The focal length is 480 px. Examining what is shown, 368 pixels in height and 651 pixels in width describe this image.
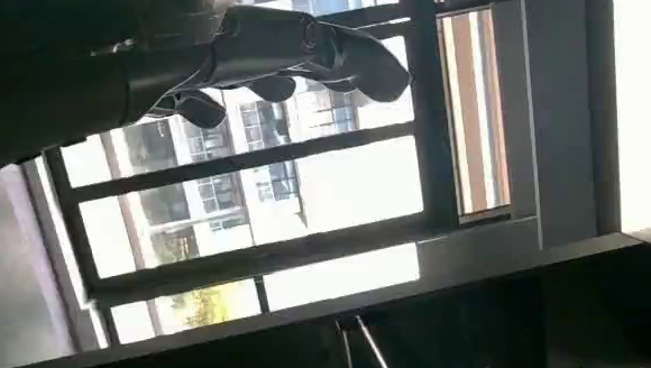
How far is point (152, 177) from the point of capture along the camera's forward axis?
2.708m

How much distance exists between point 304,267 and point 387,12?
1450mm

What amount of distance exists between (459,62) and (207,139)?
144.6cm

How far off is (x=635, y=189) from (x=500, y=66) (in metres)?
1.151

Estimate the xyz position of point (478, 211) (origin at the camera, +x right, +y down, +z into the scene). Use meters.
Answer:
(0.869, 0.163, 2.842)

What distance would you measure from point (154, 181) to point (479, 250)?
1894mm

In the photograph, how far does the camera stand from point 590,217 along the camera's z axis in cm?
235.2

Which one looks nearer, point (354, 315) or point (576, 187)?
point (354, 315)

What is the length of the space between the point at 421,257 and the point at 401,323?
7.678 feet

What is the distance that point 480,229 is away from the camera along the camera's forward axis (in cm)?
274.4

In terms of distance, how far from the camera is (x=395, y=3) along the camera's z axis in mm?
2646

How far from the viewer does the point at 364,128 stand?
2.748 meters

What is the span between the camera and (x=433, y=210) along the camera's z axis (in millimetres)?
2821

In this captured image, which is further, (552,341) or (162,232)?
(162,232)

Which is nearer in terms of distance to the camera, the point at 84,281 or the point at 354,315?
the point at 354,315

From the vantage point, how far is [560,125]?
229.6 centimetres

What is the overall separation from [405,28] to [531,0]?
64.0 centimetres

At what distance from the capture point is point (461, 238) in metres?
2.758

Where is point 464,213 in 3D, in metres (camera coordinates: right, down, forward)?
(0.787, 0.176, 2.839)

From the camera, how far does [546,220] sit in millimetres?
2343

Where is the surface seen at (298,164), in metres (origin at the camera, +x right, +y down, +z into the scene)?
(-0.163, -0.109, 2.766)
